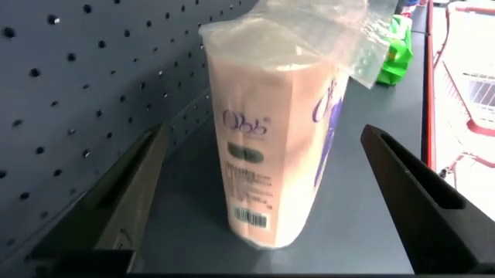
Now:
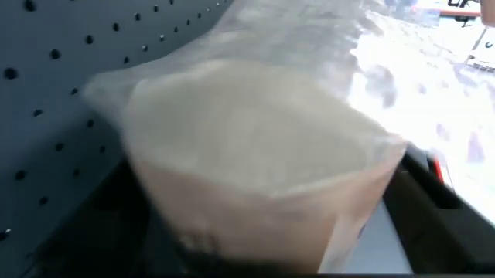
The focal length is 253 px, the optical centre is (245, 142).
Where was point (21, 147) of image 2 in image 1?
[124, 80]
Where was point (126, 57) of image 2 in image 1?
[186, 30]
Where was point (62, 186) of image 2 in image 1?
[140, 113]
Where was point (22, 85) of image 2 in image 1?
[130, 40]
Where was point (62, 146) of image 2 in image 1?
[143, 85]
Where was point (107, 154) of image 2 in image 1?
[167, 98]
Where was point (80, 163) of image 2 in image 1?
[152, 100]
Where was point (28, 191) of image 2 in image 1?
[123, 110]
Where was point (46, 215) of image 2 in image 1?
[130, 130]
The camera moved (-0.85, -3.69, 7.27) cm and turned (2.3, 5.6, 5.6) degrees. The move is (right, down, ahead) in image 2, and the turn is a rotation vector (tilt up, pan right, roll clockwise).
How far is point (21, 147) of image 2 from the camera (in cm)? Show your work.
Match in image 1: (124, 80)
Lens distortion: small
Corrected for the turn = (124, 80) rotated by (-2.3, -5.6, -5.6) degrees = (88, 101)
Disparity in x = 88 - 21 = 67 px
Pixels from centre = 88 - 245 = -157 px
Depth = (focal length * move right - pixels from centre * move ahead) / disparity = (253 * (-0.85) - (-157) * 7.27) / 67 = (-215.05 - (-1141.39)) / 67 = 926.34 / 67 = 13.8 cm
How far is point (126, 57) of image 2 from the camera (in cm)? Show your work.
Match in image 1: (186, 30)
Lens distortion: small
Corrected for the turn = (186, 30) rotated by (-2.3, -5.6, -5.6) degrees = (150, 46)
Disparity in x = 150 - 126 = 24 px
Pixels from centre = 150 - 245 = -95 px
Depth = (focal length * move right - pixels from centre * move ahead) / disparity = (253 * (-0.85) - (-95) * 7.27) / 24 = (-215.05 - (-690.65)) / 24 = 475.6 / 24 = 19.8 cm
